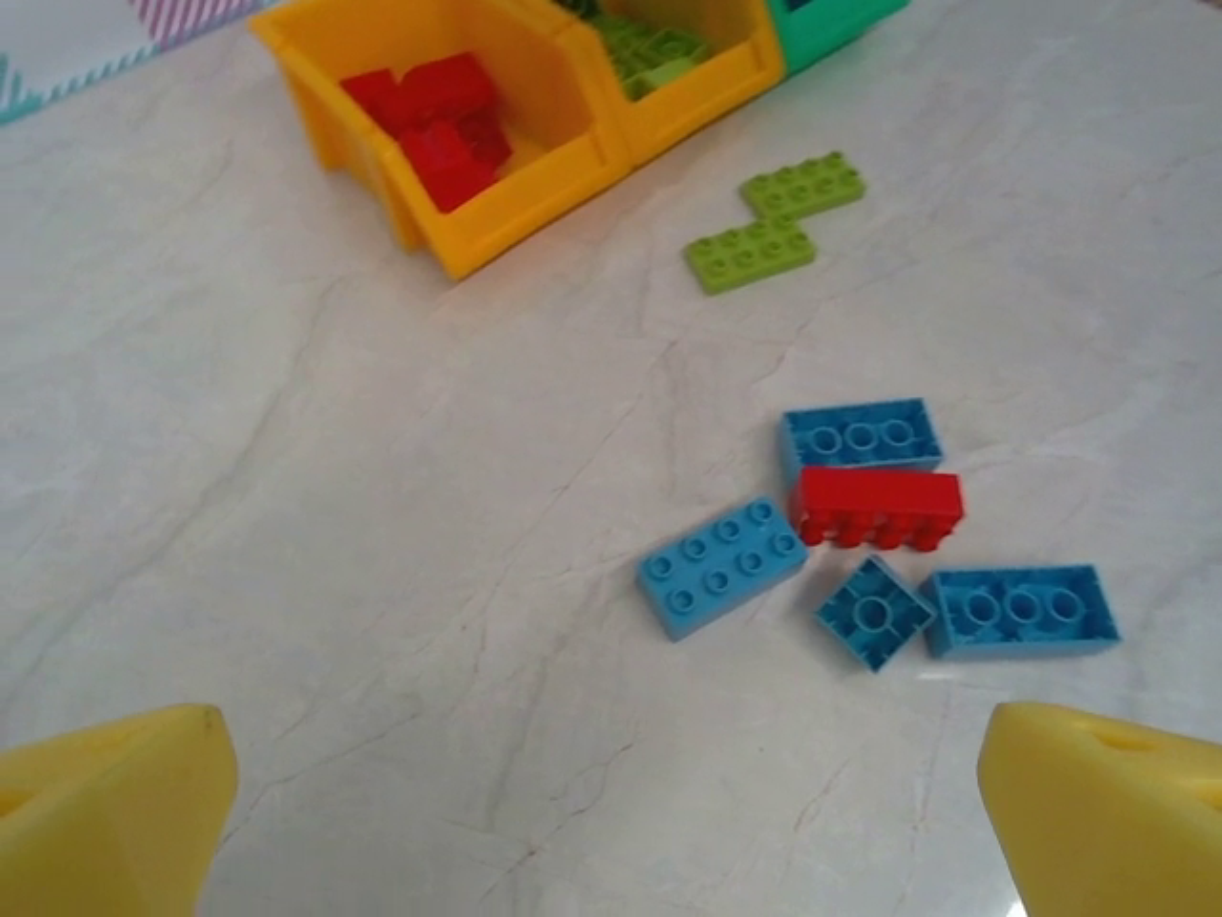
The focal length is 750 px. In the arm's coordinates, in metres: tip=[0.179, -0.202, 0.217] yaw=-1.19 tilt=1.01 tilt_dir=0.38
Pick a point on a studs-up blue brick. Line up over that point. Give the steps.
Studs-up blue brick: pixel (732, 558)
Going straight down, the gripper lands at: (608, 862)
Gap right in the picture ≈ 0.051 m
Gap up in the picture ≈ 0.106 m
Picture right, in the arm's axes = (cos(yaw), sin(yaw)) = (cos(-1.19), sin(-1.19)) = (0.372, -0.928)
Picture up, in the arm's axes = (-sin(yaw), cos(yaw)) = (0.928, 0.372)
Move = gap right × picture right + gap up × picture up = 0.051 × (0.372, -0.928) + 0.106 × (0.928, 0.372) = (0.117, -0.008) m
Target = tip + move = (0.179, -0.202) + (0.117, -0.008) = (0.296, -0.210) m
Distance to move = √(0.117² + (-0.008)²) = 0.117 m
Lined up to begin with (within 0.02 m)? 0.117 ≥ 0.02, so no
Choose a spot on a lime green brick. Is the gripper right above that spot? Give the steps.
Lime green brick: pixel (728, 258)
Going straight down, the gripper lands at: (608, 862)
Gap right in the picture ≈ 0.067 m
Gap up in the picture ≈ 0.279 m
Picture right, in the arm's axes = (cos(yaw), sin(yaw)) = (cos(-1.19), sin(-1.19)) = (0.372, -0.928)
Picture up, in the arm's axes = (-sin(yaw), cos(yaw)) = (0.928, 0.372)
Move = gap right × picture right + gap up × picture up = 0.067 × (0.372, -0.928) + 0.279 × (0.928, 0.372) = (0.284, 0.042) m
Target = tip + move = (0.179, -0.202) + (0.284, 0.042) = (0.463, -0.160) m
Distance to move = √(0.284² + 0.042²) = 0.287 m
Lined up (within 0.02 m)? 0.287 ≥ 0.02, so no
